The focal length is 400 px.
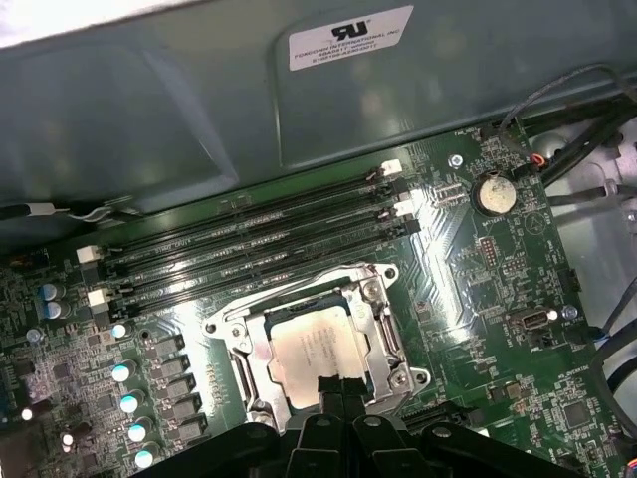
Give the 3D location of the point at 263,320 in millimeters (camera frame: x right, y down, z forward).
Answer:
(-27, 38, 195)

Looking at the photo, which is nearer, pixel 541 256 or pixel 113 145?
pixel 113 145

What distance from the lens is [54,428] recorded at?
190mm

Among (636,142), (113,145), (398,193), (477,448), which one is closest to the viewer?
(477,448)

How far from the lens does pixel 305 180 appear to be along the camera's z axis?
205 mm

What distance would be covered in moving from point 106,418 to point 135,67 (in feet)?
0.578

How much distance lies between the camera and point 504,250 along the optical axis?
0.694ft

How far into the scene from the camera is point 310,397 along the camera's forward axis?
0.628ft

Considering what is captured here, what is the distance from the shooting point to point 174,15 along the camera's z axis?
0.074 m

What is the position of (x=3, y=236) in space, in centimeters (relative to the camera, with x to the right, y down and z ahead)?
(-13.5, -0.3, 16.7)

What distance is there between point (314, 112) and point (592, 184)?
0.637ft

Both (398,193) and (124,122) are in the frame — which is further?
(398,193)

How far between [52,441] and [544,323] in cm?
25.0

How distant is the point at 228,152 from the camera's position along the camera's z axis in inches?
6.09

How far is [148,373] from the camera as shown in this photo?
19.5cm

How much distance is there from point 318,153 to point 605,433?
0.212m

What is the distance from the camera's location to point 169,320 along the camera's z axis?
7.77 inches

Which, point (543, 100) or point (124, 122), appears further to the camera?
point (543, 100)

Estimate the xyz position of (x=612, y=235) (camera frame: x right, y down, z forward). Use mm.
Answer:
(174, -5, 230)

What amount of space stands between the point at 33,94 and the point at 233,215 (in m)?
0.119

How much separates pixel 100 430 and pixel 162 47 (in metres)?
0.188

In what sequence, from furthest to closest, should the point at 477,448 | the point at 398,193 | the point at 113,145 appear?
the point at 398,193 > the point at 113,145 > the point at 477,448

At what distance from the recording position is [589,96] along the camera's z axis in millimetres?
229
